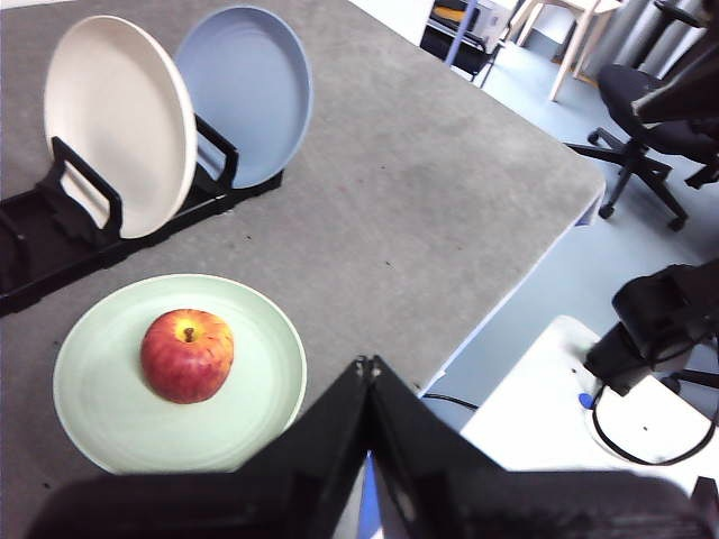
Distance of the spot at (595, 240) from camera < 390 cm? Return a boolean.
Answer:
true
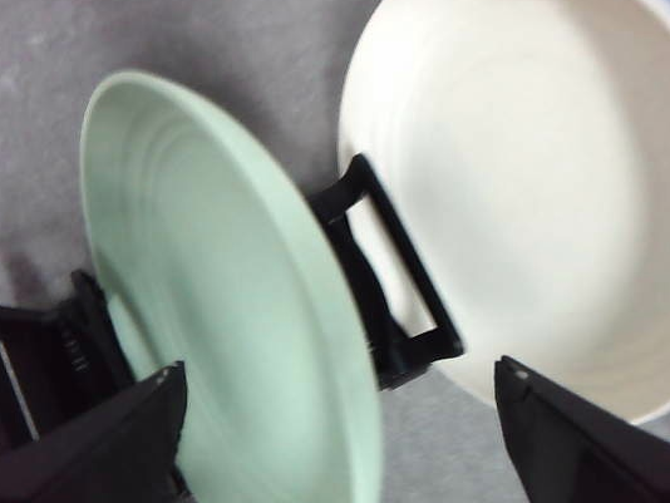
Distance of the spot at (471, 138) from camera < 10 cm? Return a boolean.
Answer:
false
